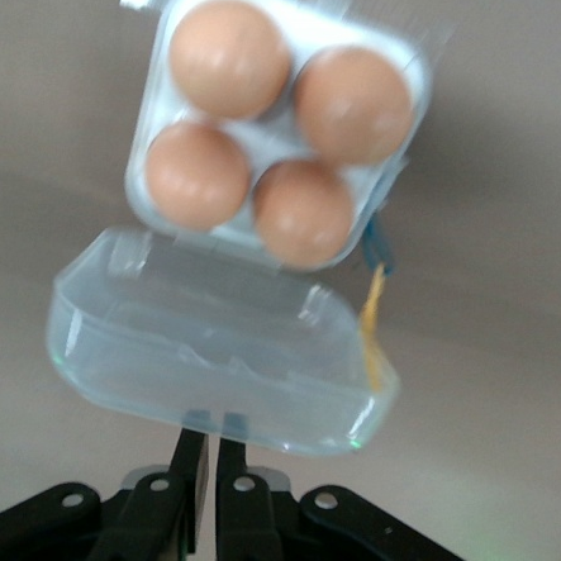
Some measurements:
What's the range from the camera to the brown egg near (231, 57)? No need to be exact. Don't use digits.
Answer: seventeen centimetres
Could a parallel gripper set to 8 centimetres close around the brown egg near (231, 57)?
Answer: yes
